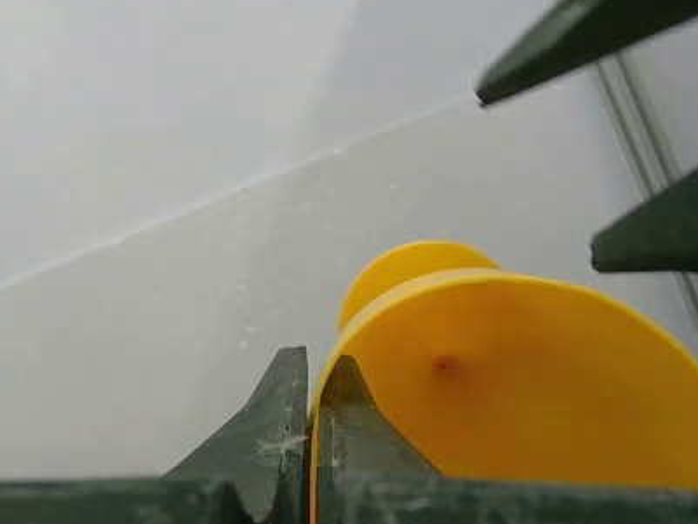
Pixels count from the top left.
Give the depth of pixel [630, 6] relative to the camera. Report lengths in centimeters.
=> Maybe 16.3 centimeters.
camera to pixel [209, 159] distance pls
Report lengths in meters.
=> 0.588 meters, roughly.
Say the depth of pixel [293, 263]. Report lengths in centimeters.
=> 60.1 centimeters or so.
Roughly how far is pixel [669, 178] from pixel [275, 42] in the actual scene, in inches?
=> It's about 16.3 inches.
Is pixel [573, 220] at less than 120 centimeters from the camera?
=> yep
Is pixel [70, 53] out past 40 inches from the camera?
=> nope
